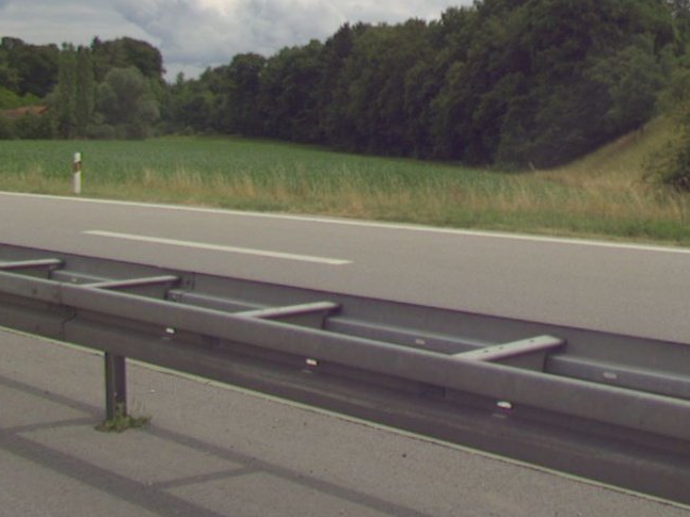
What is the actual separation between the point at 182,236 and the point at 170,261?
3398mm

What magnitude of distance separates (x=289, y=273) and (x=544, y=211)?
11.6 meters

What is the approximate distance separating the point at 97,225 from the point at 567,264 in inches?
380

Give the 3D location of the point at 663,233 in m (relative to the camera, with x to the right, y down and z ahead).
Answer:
(5.50, -0.41, 17.98)

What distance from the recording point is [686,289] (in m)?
10.9

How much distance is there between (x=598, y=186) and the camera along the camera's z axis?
21.9 metres

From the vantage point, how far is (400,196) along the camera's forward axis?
2597 cm

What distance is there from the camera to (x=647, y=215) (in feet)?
69.6

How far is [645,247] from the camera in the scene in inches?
592

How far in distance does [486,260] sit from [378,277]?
1939mm

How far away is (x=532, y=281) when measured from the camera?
11.8 m

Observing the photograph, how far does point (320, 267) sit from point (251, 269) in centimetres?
82

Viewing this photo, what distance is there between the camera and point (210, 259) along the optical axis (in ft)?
46.8

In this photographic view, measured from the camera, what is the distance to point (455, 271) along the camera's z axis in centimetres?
1275

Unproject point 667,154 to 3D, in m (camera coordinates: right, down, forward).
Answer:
(10.50, -3.26, 33.75)

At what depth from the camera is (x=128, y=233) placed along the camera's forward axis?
697 inches

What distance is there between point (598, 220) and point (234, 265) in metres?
8.45

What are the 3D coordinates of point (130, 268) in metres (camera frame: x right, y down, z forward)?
(-2.62, 0.07, 13.61)
